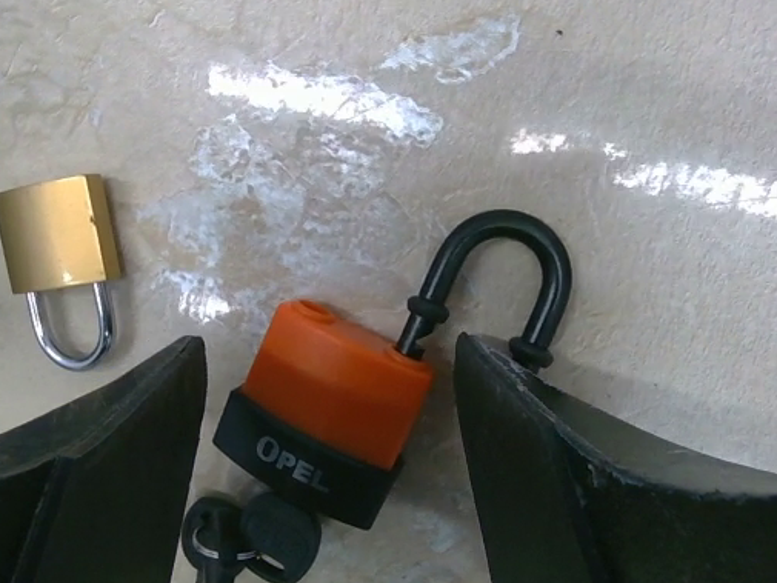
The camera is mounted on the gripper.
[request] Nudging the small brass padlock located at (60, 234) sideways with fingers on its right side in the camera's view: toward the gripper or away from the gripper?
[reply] away from the gripper
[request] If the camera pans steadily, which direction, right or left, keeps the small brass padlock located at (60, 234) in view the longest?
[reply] left
